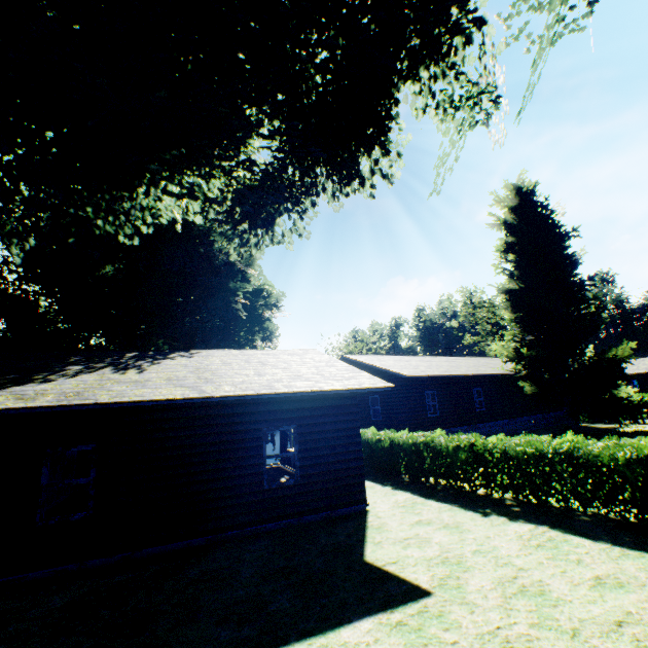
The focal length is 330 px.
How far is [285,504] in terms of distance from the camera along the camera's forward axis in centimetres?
916

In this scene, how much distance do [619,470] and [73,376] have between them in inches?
544

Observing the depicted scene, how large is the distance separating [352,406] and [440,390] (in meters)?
13.5

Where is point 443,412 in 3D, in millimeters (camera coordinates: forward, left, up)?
(21694, -7897, -5883)

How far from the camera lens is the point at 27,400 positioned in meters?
6.97

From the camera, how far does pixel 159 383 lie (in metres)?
8.81

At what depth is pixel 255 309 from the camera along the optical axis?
2848 centimetres

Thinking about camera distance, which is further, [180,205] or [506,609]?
[180,205]

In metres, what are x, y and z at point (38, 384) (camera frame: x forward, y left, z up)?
(8.17, 7.07, -1.50)

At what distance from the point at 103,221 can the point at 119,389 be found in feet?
20.2

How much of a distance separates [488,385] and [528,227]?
1266cm

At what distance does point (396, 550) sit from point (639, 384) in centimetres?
6102

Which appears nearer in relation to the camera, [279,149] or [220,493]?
[279,149]

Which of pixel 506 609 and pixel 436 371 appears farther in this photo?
pixel 436 371

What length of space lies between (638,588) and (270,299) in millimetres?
28812

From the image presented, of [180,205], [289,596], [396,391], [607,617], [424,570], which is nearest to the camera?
[607,617]

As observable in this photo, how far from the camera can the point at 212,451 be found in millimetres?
8837

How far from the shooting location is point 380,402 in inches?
856

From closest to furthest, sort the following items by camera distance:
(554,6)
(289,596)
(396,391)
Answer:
(289,596), (554,6), (396,391)

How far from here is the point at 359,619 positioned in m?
4.98

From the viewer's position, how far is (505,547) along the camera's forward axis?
6910mm

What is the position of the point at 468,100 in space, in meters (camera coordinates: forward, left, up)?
(8.69, -3.82, 5.91)

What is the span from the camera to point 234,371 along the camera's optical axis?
10559 mm
